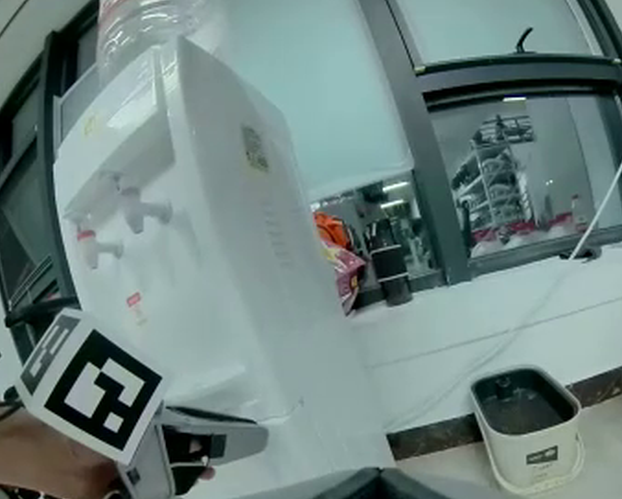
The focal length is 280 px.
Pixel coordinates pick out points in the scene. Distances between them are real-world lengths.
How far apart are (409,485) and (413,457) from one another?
2.146 feet

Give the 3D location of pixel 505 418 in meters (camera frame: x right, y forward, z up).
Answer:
(0.386, 0.397, -0.332)

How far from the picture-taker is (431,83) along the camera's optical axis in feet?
2.61

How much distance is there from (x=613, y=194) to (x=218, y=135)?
1.41m

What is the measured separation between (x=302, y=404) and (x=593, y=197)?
1.35 m

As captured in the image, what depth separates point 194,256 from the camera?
0.31 meters

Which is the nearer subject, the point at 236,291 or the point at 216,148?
the point at 236,291

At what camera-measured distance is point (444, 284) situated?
77.8 cm

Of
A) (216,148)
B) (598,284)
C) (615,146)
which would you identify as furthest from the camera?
(615,146)

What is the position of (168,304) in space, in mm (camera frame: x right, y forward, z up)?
(-177, 336, -60)

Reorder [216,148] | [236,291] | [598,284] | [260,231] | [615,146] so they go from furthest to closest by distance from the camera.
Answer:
1. [615,146]
2. [598,284]
3. [260,231]
4. [216,148]
5. [236,291]

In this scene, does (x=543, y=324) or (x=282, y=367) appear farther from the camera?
(x=543, y=324)

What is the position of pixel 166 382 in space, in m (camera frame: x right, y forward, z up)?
(-0.091, 0.154, -0.074)

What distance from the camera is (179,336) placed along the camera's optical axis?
333 mm

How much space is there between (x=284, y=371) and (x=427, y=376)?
1.341ft

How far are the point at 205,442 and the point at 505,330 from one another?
593 millimetres

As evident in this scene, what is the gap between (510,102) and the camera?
0.89 metres

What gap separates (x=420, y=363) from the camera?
0.54 meters

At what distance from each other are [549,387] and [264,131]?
2.299ft

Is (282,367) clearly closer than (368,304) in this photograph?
Yes

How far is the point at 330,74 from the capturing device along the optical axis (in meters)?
0.96

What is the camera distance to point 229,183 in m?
0.31

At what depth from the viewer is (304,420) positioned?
0.27 metres
